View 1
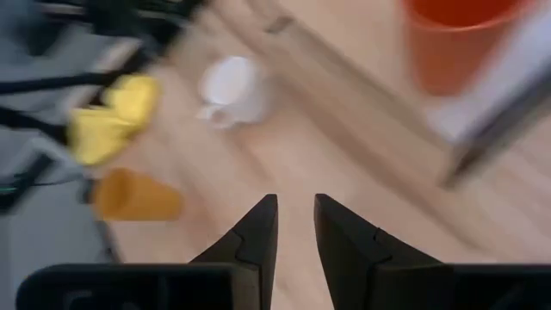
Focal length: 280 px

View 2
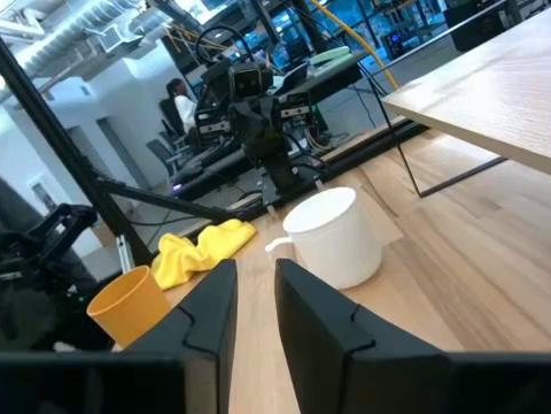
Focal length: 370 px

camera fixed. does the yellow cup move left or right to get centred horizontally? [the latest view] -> Right
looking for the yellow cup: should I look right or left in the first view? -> Left
